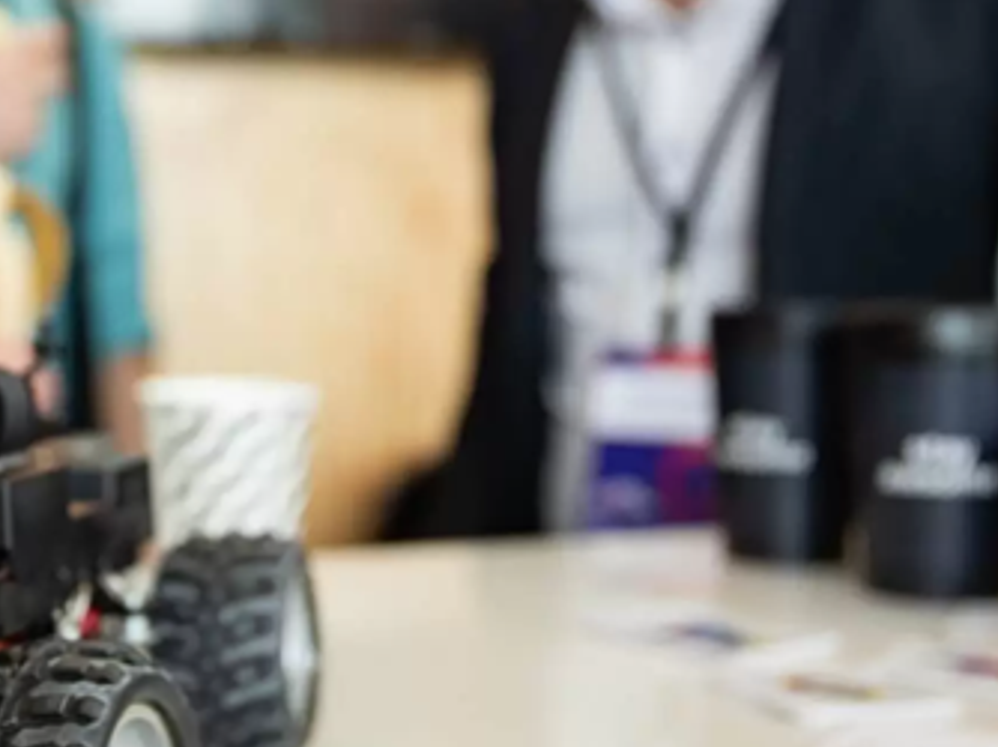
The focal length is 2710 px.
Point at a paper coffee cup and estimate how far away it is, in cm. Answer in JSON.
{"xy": [228, 455], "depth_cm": 109.7}
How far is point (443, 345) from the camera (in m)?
2.013
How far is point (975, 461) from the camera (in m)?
1.193
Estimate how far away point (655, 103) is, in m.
1.937
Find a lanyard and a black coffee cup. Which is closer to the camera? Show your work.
Lanyard: at (697, 180), depth ≈ 192.4 cm
Black coffee cup: at (930, 443), depth ≈ 119.4 cm
Comparison: 119.4 < 192.4
Closer: black coffee cup
